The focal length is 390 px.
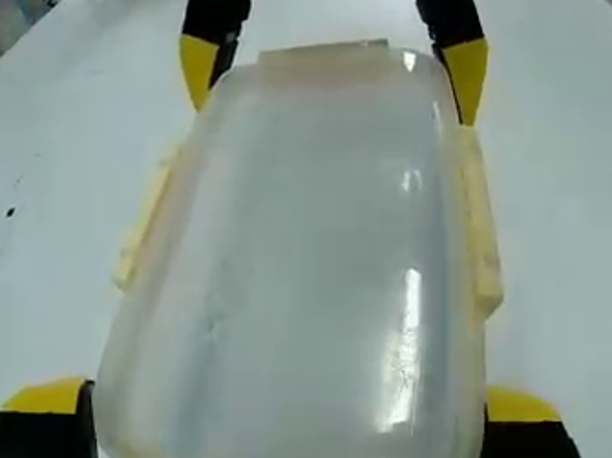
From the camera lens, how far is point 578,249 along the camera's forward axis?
16.1 centimetres

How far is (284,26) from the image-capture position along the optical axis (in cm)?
33.8

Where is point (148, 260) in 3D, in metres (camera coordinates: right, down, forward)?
(-0.050, 0.010, 0.116)

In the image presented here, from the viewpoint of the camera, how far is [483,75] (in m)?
0.141

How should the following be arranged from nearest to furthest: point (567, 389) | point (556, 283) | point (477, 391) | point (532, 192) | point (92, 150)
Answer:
point (477, 391), point (567, 389), point (556, 283), point (532, 192), point (92, 150)

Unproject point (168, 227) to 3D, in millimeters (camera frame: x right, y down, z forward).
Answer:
(-45, 0, 123)

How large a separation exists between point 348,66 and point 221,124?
2.23 inches

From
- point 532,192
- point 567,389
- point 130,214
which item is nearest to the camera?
point 567,389

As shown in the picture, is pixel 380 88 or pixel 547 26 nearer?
pixel 380 88

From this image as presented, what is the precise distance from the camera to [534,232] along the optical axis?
17.2 cm

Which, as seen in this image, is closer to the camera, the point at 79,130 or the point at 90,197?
the point at 90,197

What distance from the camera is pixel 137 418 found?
0.291 ft

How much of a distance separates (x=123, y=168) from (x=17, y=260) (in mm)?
119

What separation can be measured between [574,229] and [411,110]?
11.6cm

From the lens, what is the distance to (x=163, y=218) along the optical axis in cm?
12.4

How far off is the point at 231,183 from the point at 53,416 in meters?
0.093

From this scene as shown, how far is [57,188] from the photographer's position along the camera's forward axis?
283 millimetres

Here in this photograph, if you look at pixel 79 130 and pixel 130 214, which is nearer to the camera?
pixel 130 214

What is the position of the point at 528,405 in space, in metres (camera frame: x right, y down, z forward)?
(0.061, 0.049, 0.085)

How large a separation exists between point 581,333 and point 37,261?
34.3 centimetres

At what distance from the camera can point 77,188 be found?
0.274 metres

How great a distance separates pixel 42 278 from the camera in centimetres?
22.9

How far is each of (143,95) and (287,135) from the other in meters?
0.255
